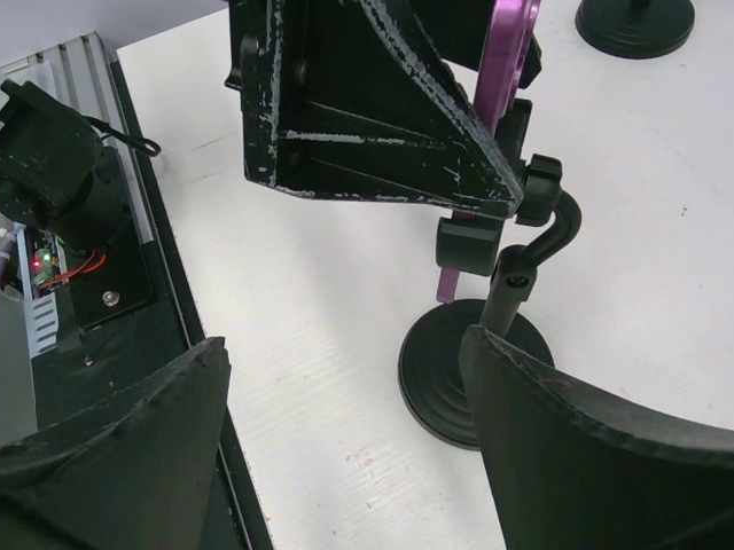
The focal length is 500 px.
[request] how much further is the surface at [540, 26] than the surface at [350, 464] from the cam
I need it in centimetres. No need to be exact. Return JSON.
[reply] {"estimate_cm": 19}
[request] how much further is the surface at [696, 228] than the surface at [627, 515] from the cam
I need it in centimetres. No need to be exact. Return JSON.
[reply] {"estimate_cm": 34}
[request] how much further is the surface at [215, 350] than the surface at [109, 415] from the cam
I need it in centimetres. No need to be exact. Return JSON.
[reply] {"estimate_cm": 4}
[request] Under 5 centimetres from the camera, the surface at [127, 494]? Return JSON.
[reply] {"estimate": false}
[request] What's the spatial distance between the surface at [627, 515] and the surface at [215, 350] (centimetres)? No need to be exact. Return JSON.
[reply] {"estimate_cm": 10}
